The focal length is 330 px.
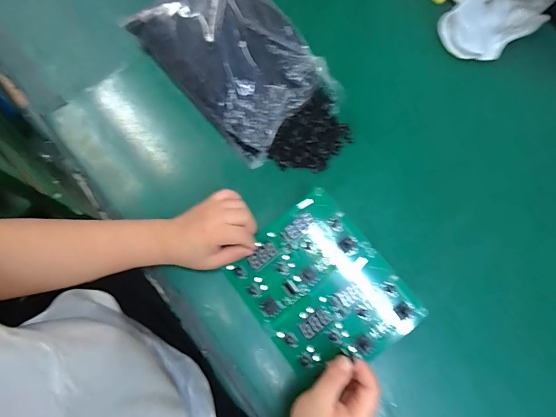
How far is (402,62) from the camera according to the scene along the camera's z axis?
2.017 ft

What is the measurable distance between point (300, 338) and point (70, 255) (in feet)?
0.899

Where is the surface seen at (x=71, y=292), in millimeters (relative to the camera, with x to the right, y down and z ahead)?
(-300, 122, 481)

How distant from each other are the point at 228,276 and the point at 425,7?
58.4 centimetres

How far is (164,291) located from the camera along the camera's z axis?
42.2cm

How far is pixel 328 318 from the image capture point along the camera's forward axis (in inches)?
15.16

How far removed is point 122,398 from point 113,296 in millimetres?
273

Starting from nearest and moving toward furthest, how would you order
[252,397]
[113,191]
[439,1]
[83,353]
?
[83,353] < [252,397] < [113,191] < [439,1]

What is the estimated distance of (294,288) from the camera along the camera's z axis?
0.406 m

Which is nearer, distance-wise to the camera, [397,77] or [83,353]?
[83,353]

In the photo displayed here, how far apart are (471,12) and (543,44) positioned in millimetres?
150

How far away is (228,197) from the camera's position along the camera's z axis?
41.0cm

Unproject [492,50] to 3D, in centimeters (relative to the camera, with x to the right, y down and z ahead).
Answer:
(34.8, -25.6, 53.5)

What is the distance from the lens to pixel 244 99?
46.6 cm

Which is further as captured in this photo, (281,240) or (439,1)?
(439,1)

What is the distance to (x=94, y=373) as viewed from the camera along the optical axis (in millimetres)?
261

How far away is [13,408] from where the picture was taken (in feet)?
0.664

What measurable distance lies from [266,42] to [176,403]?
446 millimetres

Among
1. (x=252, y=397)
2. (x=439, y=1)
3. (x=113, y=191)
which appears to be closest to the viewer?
(x=252, y=397)

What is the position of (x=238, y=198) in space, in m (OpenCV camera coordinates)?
(-0.049, -0.012, 0.415)

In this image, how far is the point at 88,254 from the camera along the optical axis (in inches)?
14.34

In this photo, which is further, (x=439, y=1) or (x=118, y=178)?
(x=439, y=1)
